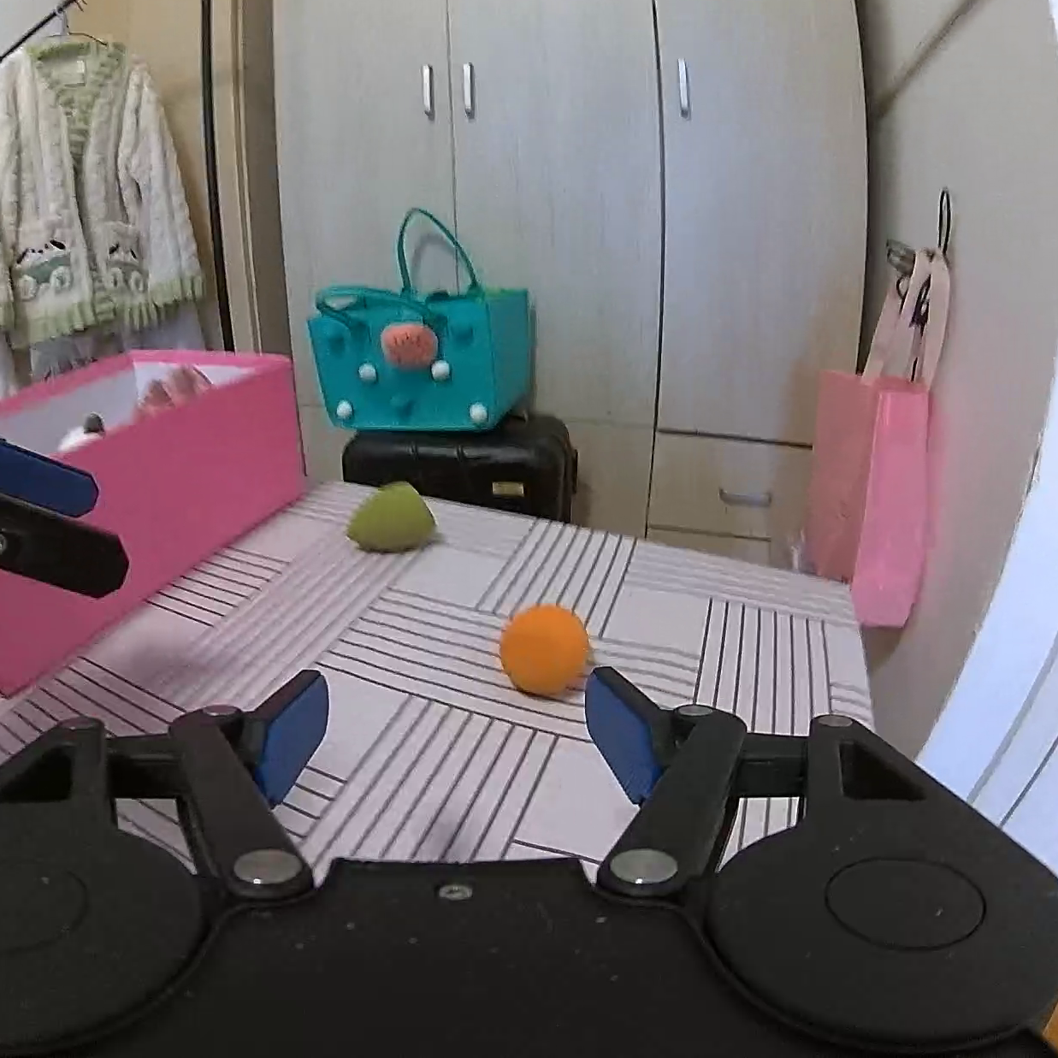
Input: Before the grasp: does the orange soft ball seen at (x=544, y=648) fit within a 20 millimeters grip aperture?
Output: nope
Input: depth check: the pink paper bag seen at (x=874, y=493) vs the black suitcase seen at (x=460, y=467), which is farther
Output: It would be the black suitcase.
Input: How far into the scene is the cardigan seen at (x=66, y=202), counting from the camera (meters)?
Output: 0.943 meters from the camera.
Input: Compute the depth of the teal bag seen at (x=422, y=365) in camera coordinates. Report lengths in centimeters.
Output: Roughly 94.2 centimeters from the viewpoint.
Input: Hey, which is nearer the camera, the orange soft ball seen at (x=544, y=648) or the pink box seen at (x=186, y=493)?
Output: The orange soft ball, by the look of it.
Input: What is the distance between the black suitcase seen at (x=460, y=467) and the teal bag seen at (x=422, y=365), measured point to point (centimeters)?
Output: Roughly 16.7 centimeters in a straight line.
